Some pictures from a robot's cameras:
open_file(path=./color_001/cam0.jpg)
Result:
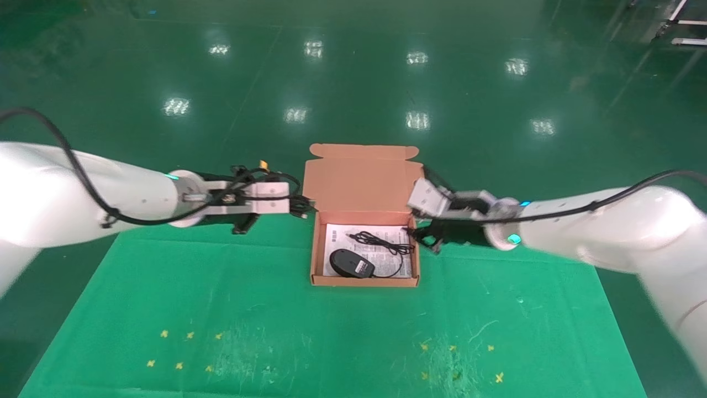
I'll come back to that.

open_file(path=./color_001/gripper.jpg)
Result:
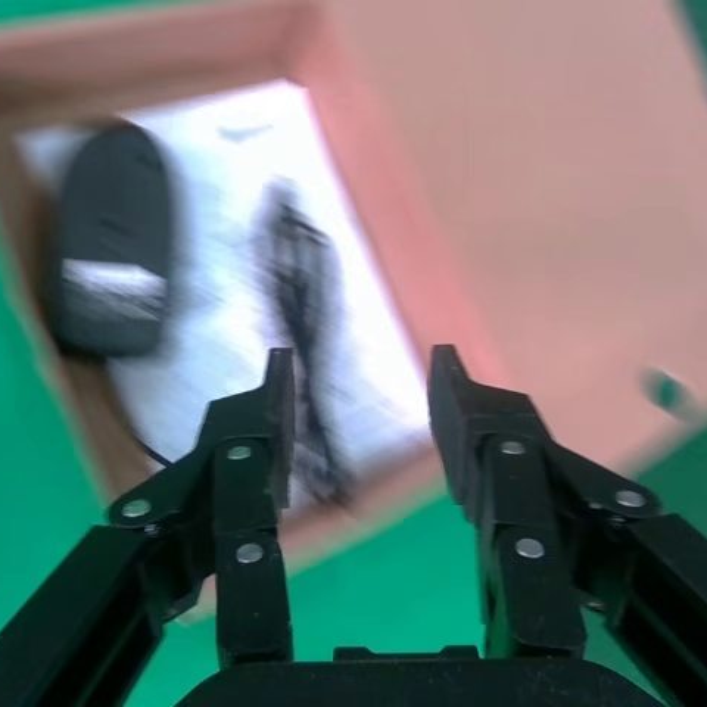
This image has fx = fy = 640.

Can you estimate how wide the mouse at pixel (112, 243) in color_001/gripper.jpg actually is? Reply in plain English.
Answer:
The mouse at pixel (112, 243) in color_001/gripper.jpg measures 54 millimetres across.
